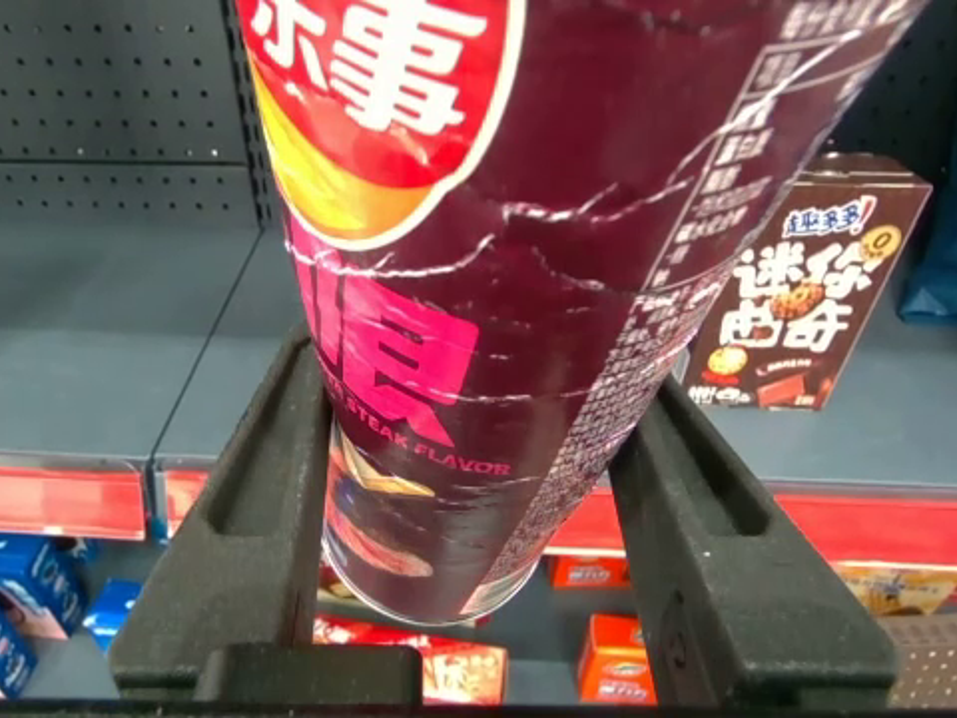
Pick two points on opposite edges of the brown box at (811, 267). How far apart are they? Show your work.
True size ≈ 15.3 cm
Endpoints: (743, 405), (869, 153)
Size in the image = √((869 - 743)² + (405 - 153)²) = 282 px
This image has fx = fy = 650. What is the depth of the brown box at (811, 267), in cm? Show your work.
Distance from the camera = focal length × true size / size in the image = 650 × 15.3 / 282 = 35.3 cm
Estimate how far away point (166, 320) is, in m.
0.480
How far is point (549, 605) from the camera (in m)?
0.647
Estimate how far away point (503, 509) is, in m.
0.095
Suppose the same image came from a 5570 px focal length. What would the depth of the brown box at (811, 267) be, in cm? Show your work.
Distance from the camera = focal length × true size / size in the image = 5570 × 15.3 / 282 = 302.2 cm
